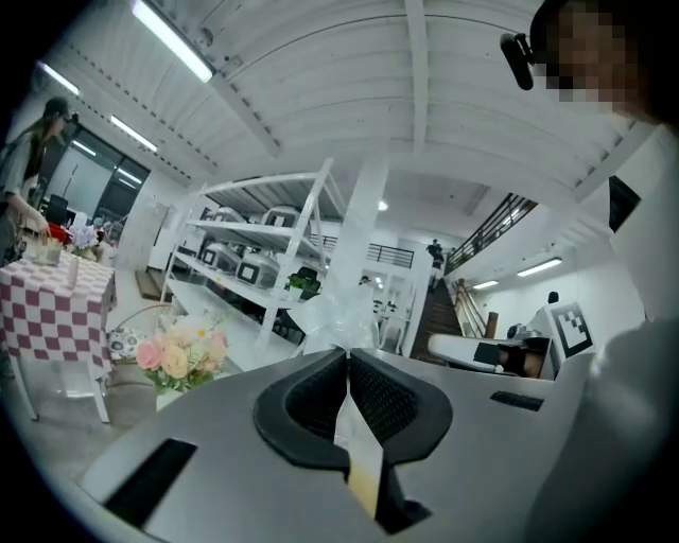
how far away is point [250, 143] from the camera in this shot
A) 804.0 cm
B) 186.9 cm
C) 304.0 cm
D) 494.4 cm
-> B)
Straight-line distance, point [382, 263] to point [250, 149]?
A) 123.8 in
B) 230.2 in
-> B)
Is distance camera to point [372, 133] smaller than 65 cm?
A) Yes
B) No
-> B)
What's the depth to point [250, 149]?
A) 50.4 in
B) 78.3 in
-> B)
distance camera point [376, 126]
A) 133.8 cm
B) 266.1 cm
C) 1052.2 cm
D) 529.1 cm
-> A)
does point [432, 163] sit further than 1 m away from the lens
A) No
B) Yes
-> B)
